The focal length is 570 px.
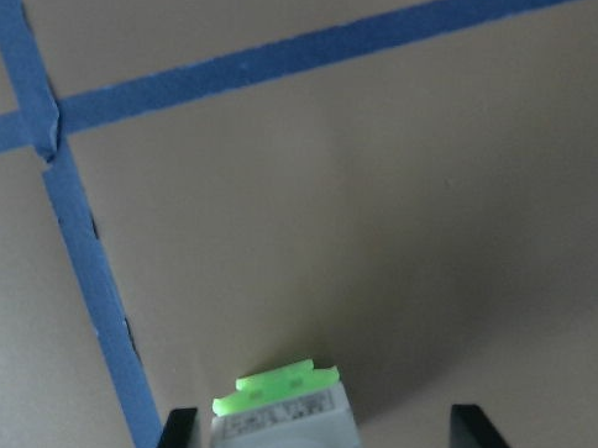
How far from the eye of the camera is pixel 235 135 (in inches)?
6.31

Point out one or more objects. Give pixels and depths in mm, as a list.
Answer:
- brown table [373, 152]: 164 mm

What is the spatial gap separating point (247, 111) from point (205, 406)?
89 mm

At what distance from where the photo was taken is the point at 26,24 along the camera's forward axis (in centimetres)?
15.1

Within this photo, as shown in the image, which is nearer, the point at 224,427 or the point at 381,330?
the point at 224,427

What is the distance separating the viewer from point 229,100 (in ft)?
0.521

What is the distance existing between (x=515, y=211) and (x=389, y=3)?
7.1cm

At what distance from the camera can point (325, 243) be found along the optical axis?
0.550 ft

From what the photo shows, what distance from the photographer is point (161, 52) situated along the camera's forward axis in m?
0.155

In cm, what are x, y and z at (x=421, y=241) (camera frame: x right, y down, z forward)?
(3.6, 0.5, 17.0)

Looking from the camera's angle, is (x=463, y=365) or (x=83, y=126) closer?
(x=83, y=126)

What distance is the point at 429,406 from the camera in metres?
0.179

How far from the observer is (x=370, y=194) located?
16.6 cm

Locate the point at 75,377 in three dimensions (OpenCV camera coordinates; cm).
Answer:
(-6.6, 4.5, 16.7)

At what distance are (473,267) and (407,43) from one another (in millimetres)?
68

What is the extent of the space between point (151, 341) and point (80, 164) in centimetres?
5.5

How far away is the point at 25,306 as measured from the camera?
0.534ft

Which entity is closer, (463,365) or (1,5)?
(1,5)
